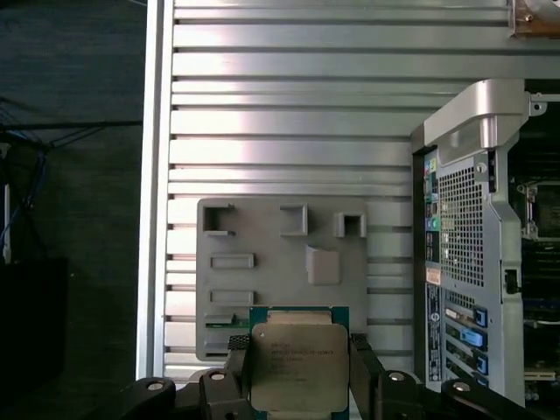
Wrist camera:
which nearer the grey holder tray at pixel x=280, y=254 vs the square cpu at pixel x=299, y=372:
the square cpu
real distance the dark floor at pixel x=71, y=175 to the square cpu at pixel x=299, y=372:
142.7 cm
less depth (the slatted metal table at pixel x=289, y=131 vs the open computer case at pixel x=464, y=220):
the open computer case
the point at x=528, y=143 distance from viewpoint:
43.0 cm
